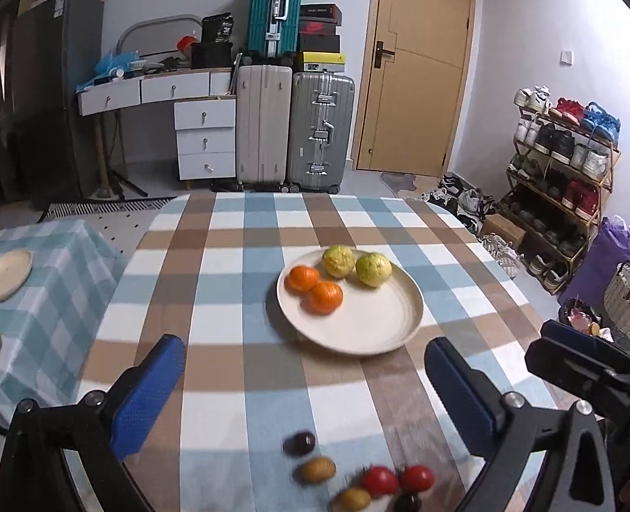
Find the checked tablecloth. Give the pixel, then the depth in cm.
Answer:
(228, 289), 38.9 cm

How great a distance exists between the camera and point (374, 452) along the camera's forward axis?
22.6cm

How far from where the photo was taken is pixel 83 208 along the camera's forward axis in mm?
1386

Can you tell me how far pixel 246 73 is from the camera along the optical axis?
1264mm

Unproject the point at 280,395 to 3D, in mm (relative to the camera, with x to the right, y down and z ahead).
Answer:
(-34, 144, 270)

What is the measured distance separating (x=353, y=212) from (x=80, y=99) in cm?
169.6

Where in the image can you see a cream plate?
(373, 321)

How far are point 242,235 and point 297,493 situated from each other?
16.24 inches

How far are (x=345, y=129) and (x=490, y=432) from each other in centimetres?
169.0

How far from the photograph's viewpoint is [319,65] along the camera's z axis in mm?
1417

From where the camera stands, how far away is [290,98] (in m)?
1.411

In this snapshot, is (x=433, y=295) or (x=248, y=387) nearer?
(x=248, y=387)

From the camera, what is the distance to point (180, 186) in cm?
169.0

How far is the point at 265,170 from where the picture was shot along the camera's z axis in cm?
162.8

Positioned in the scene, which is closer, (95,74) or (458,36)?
(95,74)

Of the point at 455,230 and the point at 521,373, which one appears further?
the point at 455,230

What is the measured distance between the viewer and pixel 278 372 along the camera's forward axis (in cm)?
29.3

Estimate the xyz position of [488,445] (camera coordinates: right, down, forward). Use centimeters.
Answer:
(4.9, 5.3, 5.6)

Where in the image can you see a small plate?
(6, 275)

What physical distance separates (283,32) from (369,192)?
46.54 inches

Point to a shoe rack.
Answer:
(551, 162)
